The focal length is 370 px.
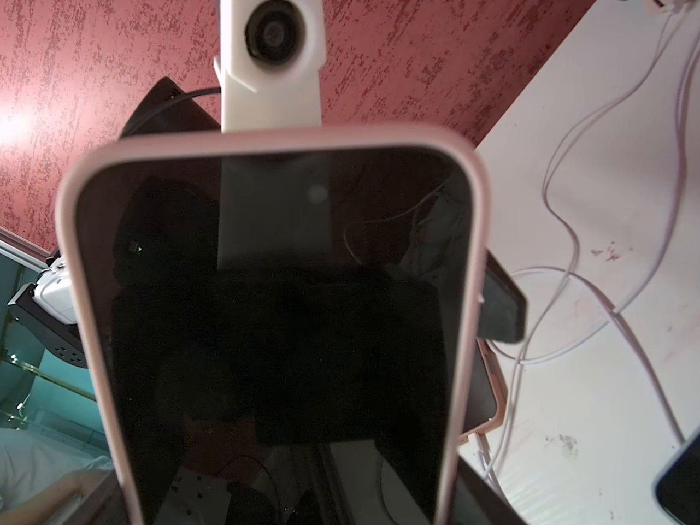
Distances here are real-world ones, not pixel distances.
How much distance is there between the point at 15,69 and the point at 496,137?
772mm

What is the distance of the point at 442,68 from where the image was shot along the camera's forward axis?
2.016 feet

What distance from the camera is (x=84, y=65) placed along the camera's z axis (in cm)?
53.7

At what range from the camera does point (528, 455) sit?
31.7 cm

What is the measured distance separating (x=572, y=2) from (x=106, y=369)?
743mm

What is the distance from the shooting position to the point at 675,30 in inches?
16.17

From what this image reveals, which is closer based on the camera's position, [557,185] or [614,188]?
[614,188]

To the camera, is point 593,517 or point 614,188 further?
point 614,188

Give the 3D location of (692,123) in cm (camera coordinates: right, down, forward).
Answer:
(26.7, -10.4, 34.9)

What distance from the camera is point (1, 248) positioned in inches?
25.14

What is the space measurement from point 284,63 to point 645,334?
302 millimetres

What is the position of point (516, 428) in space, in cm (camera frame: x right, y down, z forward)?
(13.4, 12.9, 33.5)

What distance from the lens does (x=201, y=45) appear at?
1.809 feet

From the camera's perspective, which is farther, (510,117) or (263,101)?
(510,117)

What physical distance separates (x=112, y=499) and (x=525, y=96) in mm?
627

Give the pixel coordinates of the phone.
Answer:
(279, 314)

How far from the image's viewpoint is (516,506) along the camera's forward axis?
1.003 ft

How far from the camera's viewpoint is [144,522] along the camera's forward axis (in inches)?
2.93
